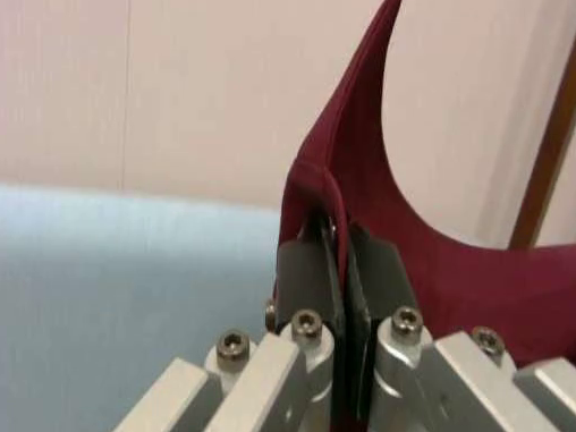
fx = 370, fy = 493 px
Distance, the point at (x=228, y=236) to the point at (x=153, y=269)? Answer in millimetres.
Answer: 101 mm
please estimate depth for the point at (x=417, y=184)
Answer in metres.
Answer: 0.709 m
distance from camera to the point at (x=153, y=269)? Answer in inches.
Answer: 17.8 in
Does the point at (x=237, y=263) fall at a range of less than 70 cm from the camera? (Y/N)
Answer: Y
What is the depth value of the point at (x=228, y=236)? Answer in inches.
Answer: 19.6 in
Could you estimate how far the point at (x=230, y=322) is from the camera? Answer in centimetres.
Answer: 49.4 cm
